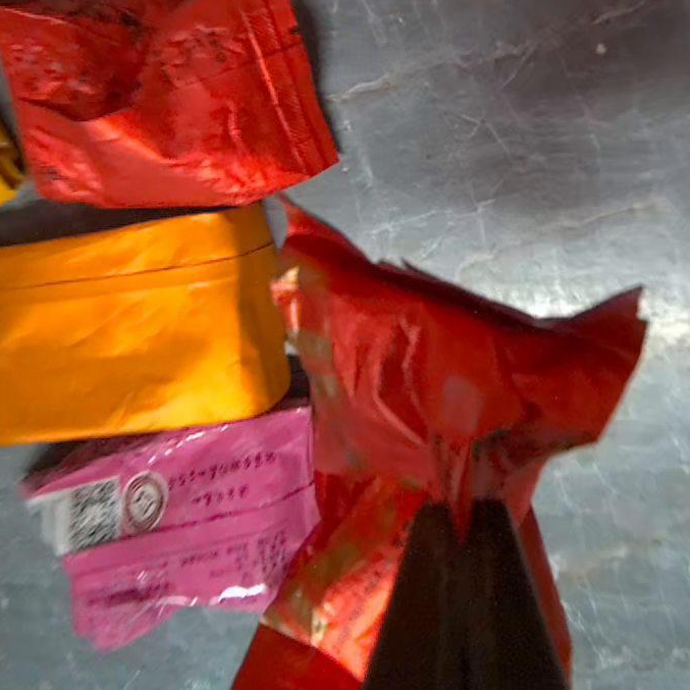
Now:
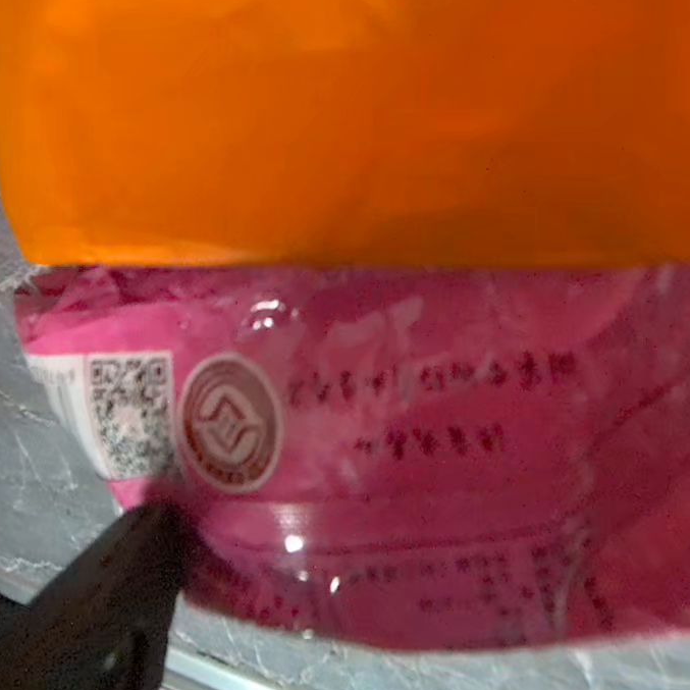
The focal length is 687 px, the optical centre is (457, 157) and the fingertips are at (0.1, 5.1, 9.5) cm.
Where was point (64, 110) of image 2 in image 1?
[7, 381]
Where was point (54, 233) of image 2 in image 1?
[2, 431]
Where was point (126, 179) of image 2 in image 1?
[36, 407]
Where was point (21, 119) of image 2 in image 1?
out of view
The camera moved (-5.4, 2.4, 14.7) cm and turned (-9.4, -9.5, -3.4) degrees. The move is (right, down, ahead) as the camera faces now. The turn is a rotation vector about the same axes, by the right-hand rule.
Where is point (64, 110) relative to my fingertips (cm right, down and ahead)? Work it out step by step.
Match in image 1: (7, 381)
Lens distortion: small, but non-square pixels can throw off triangulation
Depth by eye ~ 7.9 cm
Right of the camera = (x - centre x) * depth / focal length = (64 - 457) * 7.9 / 687 = -4.5 cm
Down from the camera = (y - centre y) * depth / focal length = (110 - 157) * 7.9 / 687 = -0.5 cm
Offset = (right, down, depth) - fingertips = (-4.5, -0.5, 7.9) - (0.1, 5.1, 9.5) = (-4.6, -5.6, -1.6) cm
Between the fingers? no
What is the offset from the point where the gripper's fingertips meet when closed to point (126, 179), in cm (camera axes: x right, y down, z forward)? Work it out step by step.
Match in image 1: (36, 407)
Lens distortion: small, but non-square pixels can throw off triangulation
Depth by eye ~ 7.7 cm
Right of the camera = (x - centre x) * depth / focal length = (126 - 457) * 7.7 / 687 = -3.7 cm
Down from the camera = (y - centre y) * depth / focal length = (179 - 157) * 7.7 / 687 = 0.2 cm
Offset = (right, down, depth) - fingertips = (-3.7, 0.2, 7.7) - (0.1, 5.1, 9.5) = (-3.8, -4.9, -1.8) cm
Between the fingers? no
